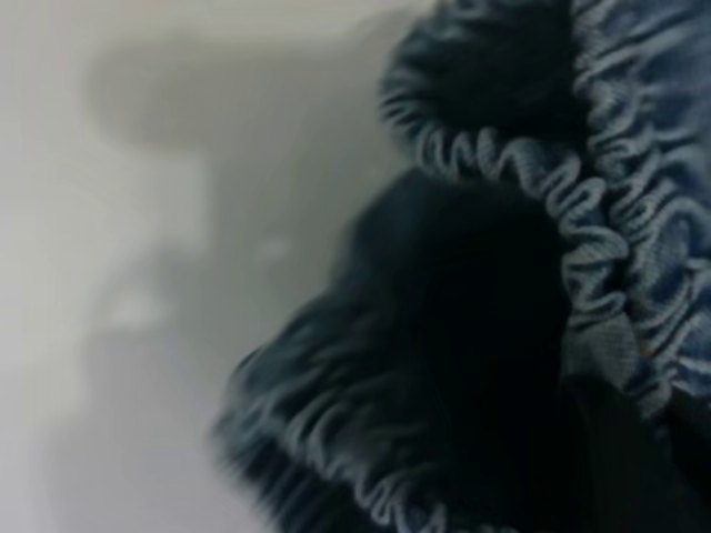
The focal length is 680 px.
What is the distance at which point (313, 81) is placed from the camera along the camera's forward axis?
0.200 metres

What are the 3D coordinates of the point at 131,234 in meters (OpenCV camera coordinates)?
(-0.066, -0.012, 0.196)

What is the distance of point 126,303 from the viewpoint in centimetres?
19.8

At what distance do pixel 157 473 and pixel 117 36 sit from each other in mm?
126

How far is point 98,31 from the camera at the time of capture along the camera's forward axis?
7.40 inches

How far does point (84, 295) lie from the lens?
0.195 m

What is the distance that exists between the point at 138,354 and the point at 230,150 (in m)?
0.065

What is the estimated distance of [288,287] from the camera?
0.670 ft

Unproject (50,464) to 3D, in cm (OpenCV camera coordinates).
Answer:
(-9.0, 5.5, 19.8)

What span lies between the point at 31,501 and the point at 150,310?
0.065 metres

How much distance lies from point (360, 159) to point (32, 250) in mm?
96

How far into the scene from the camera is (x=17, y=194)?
189mm

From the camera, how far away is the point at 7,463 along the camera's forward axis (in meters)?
0.196

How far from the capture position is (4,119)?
0.611 feet

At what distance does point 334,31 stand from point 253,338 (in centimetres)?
9.3

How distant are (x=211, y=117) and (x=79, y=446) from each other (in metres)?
0.103

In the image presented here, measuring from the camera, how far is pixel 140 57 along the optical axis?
0.191m

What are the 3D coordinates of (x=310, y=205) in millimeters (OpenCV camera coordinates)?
(-16, -21, 204)
